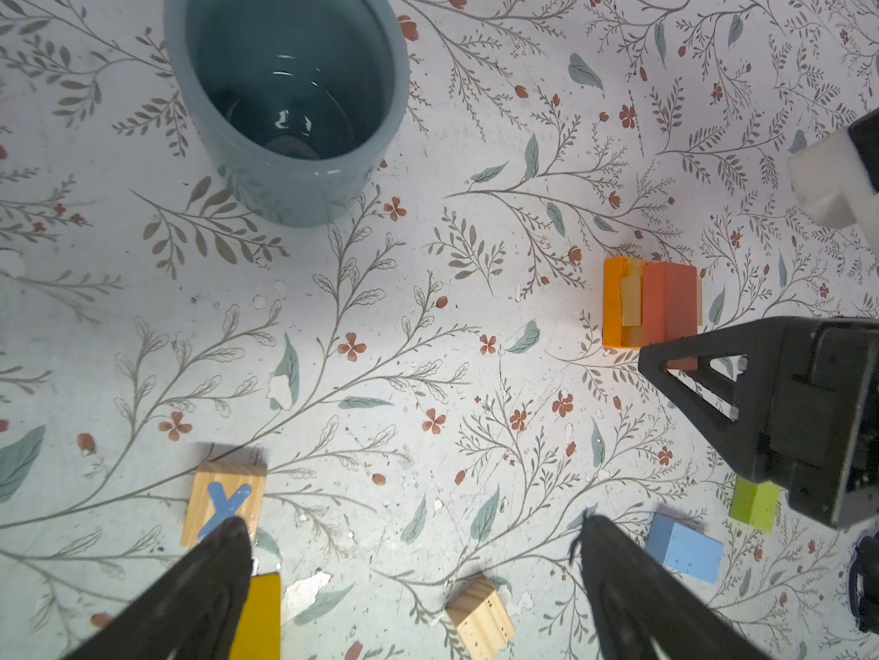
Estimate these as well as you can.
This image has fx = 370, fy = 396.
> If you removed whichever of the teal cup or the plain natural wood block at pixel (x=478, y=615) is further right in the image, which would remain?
the teal cup
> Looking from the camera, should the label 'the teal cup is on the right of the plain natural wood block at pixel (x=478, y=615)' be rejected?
yes
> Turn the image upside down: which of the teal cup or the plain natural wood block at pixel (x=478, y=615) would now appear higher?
the plain natural wood block
